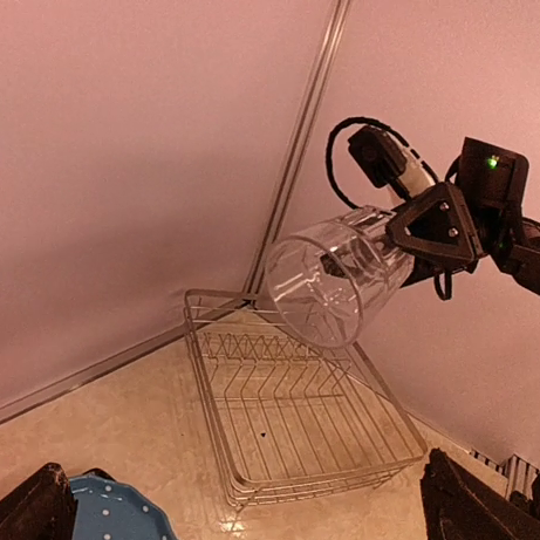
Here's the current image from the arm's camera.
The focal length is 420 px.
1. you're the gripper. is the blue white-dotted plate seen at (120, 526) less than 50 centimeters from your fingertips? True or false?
True.
